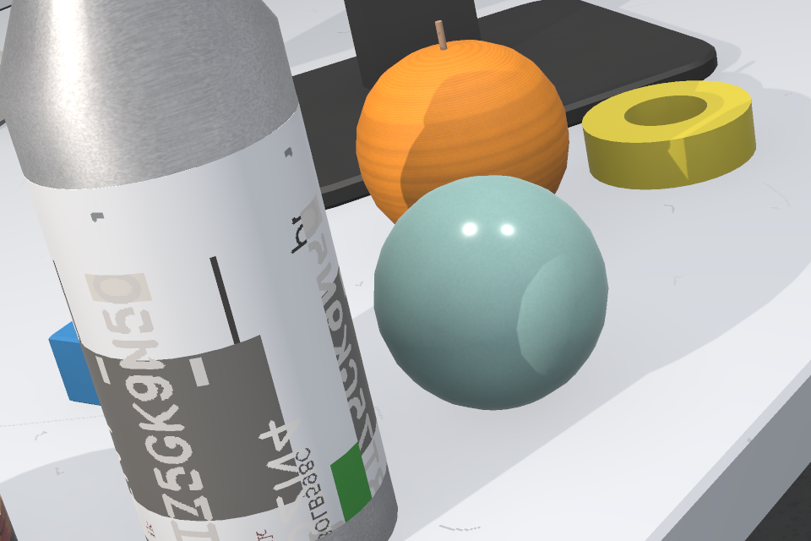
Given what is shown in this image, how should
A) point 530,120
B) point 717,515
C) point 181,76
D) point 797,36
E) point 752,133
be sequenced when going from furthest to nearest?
point 797,36 → point 752,133 → point 530,120 → point 717,515 → point 181,76

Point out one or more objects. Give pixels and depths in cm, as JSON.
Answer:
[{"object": "ball", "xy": [490, 292], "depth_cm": 37.6}]

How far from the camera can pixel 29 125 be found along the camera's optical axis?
0.307 metres

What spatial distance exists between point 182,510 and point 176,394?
0.033 meters

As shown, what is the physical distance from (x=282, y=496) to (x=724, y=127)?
262mm

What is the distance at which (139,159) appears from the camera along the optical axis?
0.992 feet

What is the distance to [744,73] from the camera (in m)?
0.631

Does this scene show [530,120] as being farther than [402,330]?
Yes

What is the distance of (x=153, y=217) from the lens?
0.308 m

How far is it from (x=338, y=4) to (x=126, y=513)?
54.7 cm

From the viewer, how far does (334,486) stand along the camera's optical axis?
34.7 cm

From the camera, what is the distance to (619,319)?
44.9 centimetres

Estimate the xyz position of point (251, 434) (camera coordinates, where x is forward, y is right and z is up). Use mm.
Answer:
(332, -36, -38)

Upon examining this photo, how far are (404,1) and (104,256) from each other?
14.75 inches

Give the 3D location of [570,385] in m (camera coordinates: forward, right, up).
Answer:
(0.419, 0.048, -0.034)

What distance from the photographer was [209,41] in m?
0.303

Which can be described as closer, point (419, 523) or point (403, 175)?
point (419, 523)

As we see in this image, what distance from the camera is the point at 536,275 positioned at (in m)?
0.377
